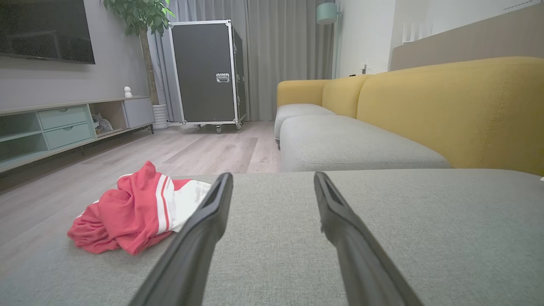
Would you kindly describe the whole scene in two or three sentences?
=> This is a living room seen from just above a grey fabric surface, with two dark gripper fingers in the foreground and a crumpled piece of cloth to their left. A sofa runs along the right side, while a low TV cabinet stands on the left beneath a wall-mounted screen. At the back, a large wheeled case stands in front of curtains, near a tall potted plant and a floor lamp.
What depth does the camera see the black wheeled case at column 208, row 72 at?
=> roughly 2.46 m
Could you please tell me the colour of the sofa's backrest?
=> Mustard yellow.
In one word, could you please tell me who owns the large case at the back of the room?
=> Unknown.
